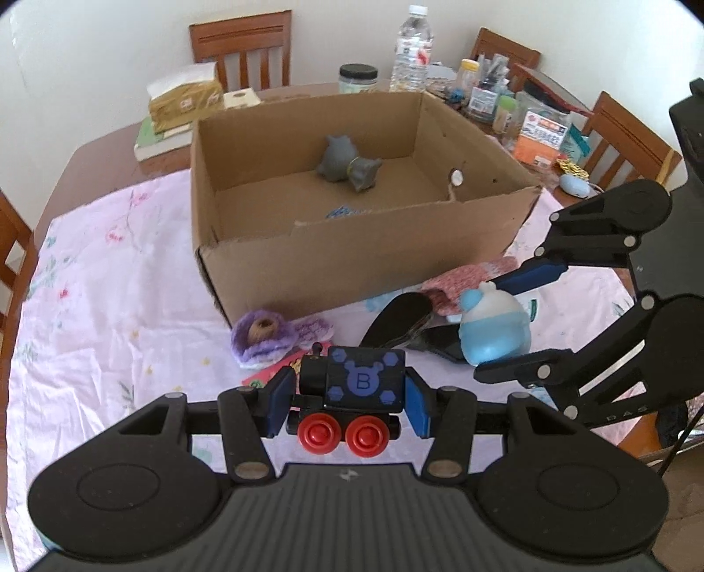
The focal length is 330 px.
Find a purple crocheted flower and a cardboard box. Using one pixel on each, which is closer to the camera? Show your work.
Purple crocheted flower: pixel (262, 354), depth ~ 21.8 cm
Cardboard box: pixel (267, 247), depth ~ 19.3 cm
Depths: 19.3 < 21.8
Closer: cardboard box
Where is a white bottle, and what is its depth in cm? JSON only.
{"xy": [414, 44], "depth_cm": 43.3}
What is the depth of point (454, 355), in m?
0.255
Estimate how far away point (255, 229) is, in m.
0.336
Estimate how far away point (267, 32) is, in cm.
88.8
